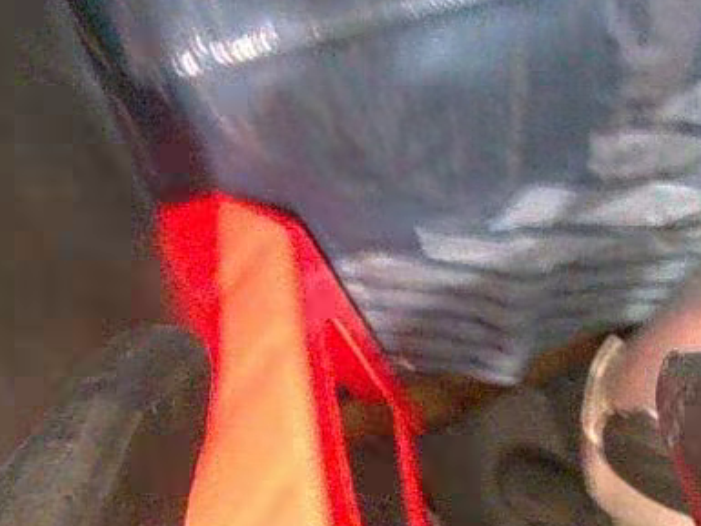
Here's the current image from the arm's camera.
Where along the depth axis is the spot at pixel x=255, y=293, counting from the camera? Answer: approximately 15 inches
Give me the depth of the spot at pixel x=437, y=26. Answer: approximately 14 inches
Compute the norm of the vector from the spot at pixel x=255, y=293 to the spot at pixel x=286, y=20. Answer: approximately 5 inches
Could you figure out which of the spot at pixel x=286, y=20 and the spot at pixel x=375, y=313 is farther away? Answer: the spot at pixel x=375, y=313
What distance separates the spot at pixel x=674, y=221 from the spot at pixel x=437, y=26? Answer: approximately 9 inches
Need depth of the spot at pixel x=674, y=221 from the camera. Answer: approximately 20 inches
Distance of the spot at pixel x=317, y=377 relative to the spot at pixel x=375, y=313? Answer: approximately 9 inches
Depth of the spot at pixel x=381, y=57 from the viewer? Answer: approximately 15 inches
